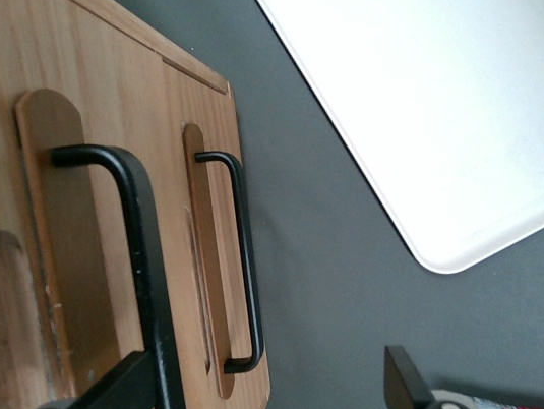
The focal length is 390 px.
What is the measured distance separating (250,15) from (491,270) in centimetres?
34.7

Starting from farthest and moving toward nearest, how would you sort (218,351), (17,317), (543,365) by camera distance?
1. (543,365)
2. (218,351)
3. (17,317)

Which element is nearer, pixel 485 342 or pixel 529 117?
pixel 529 117

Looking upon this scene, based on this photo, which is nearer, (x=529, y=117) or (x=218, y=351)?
(x=218, y=351)

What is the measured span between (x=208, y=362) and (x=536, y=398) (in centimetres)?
33.8

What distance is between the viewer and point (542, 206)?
0.355 meters

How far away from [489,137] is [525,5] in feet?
0.389

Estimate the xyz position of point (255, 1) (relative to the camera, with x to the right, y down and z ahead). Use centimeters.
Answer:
(-1.6, -20.1, 39.4)

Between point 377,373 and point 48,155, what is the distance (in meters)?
0.380

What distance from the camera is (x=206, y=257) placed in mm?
283

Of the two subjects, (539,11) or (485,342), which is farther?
(485,342)

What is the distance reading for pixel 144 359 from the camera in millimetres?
135

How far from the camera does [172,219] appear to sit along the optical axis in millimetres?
242

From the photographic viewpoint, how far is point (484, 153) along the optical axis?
0.361 metres

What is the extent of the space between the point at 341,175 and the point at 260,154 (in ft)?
0.280

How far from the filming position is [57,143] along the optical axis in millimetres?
152

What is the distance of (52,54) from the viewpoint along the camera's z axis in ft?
0.521

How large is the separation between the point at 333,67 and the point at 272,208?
152 millimetres

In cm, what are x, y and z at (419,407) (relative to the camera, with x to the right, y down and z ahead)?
(3.8, 5.3, 9.8)

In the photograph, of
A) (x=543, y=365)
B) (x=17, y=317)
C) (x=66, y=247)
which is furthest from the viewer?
(x=543, y=365)

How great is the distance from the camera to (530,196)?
0.356m

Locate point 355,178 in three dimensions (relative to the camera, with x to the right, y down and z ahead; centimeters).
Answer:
(8.4, -2.6, 39.0)

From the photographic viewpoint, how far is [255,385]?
0.376 meters
